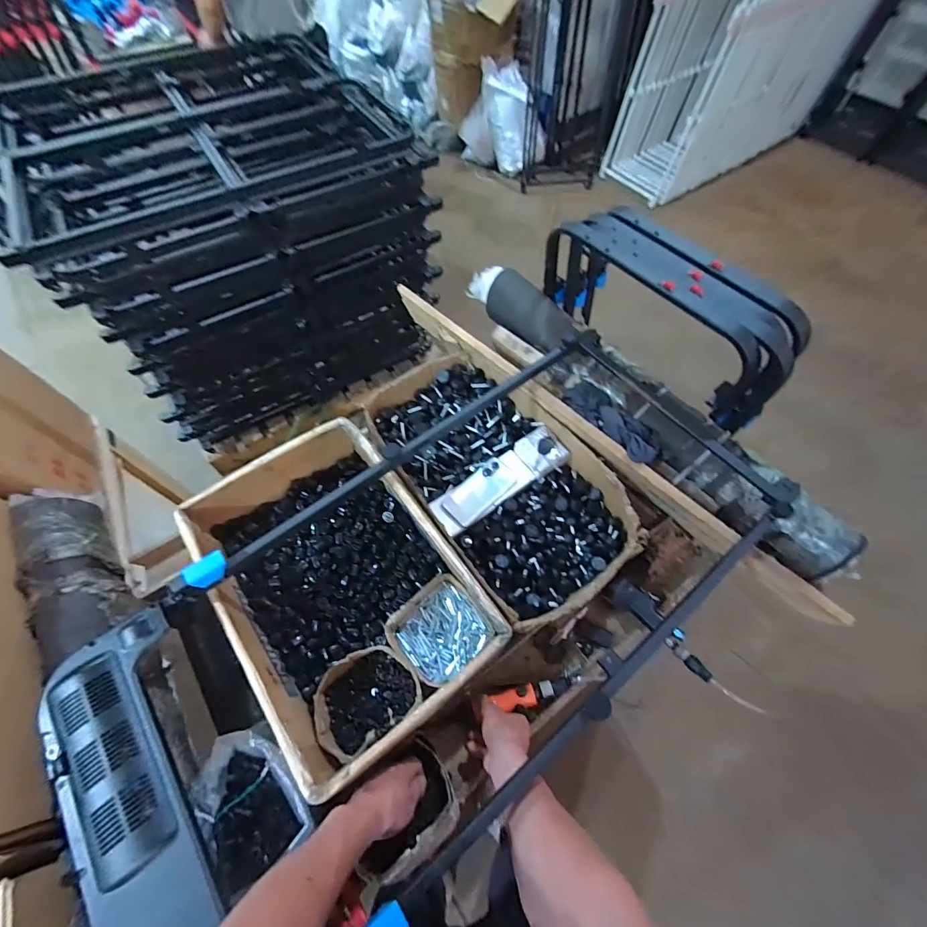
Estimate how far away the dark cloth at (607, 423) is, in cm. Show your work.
Edges: (572, 386), (659, 459)
True size ≈ 22.9 cm
Apparent size = √((659 - 572)² + (459 - 386)²) = 114 px
Focal length ≈ 410 px
Distance = focal length · true size / apparent size = 410 · 22.9 / 114 = 82.4 cm
